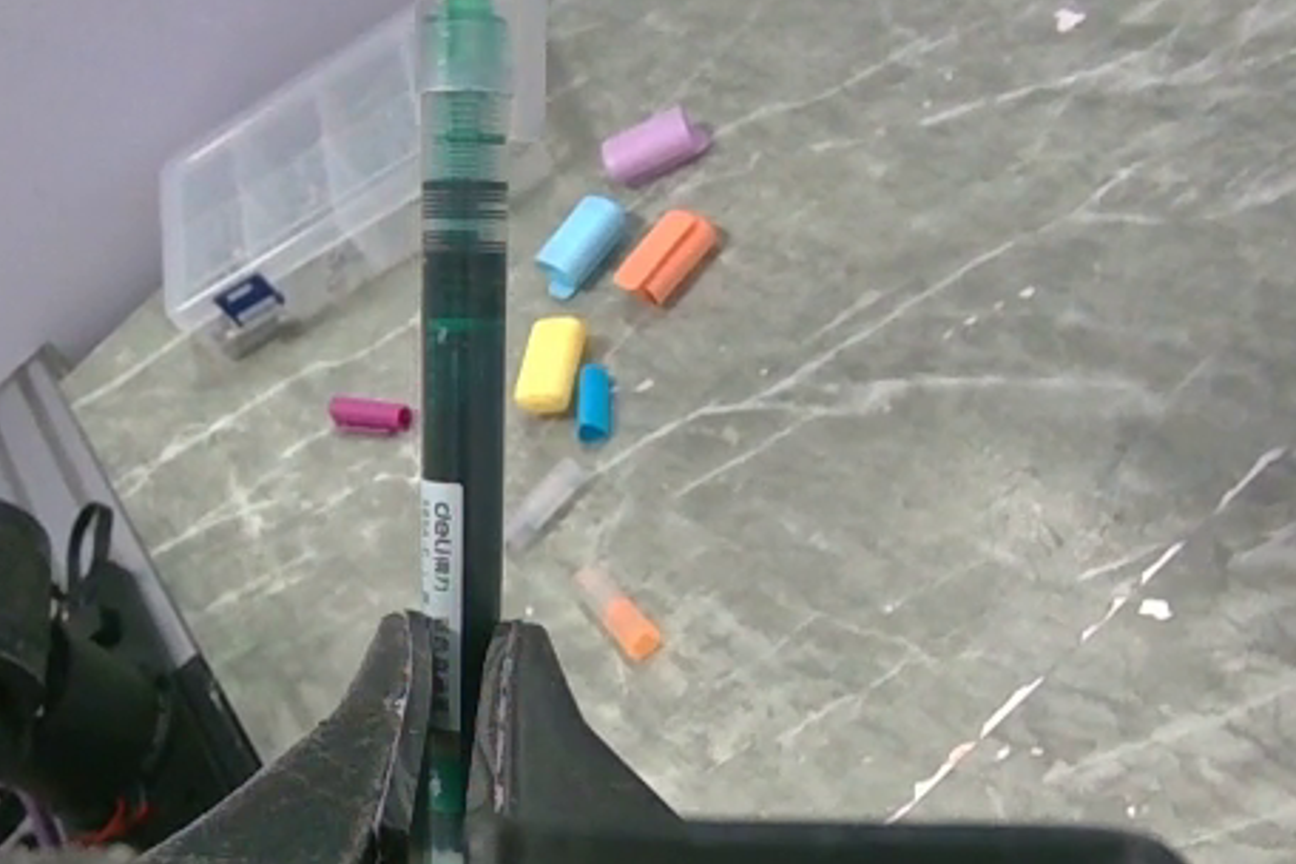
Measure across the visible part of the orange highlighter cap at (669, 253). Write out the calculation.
Actual size: about 4.1 cm
Edge pixels: (636, 293), (700, 218)
Apparent size = sqrt((700 - 636)^2 + (293 - 218)^2) = 99 px
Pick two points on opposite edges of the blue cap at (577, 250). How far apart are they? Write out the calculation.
Actual size: about 4.6 cm
Edge pixels: (548, 287), (616, 203)
Apparent size = sqrt((616 - 548)^2 + (287 - 203)^2) = 108 px
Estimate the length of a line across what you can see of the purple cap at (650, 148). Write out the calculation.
Actual size: about 4.5 cm
Edge pixels: (605, 170), (701, 125)
Apparent size = sqrt((701 - 605)^2 + (170 - 125)^2) = 106 px
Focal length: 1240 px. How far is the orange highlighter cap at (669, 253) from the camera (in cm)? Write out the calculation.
Distance = focal length * actual size / apparent size = 1240 * 4.1 / 99 = 51.4 cm
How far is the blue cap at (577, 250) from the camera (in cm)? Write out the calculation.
Distance = focal length * actual size / apparent size = 1240 * 4.6 / 108 = 52.8 cm
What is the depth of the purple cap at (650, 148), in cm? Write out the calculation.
Distance = focal length * actual size / apparent size = 1240 * 4.5 / 106 = 52.6 cm
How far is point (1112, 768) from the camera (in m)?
0.34
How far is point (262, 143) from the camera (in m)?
0.64
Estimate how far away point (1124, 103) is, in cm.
45.1
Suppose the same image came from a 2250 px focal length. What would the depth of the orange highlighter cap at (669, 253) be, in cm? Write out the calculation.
Distance = focal length * actual size / apparent size = 2250 * 4.1 / 99 = 93.2 cm
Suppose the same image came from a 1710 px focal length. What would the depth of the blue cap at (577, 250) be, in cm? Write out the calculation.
Distance = focal length * actual size / apparent size = 1710 * 4.6 / 108 = 72.8 cm
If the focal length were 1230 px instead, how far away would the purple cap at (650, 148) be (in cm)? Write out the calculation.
Distance = focal length * actual size / apparent size = 1230 * 4.5 / 106 = 52.2 cm
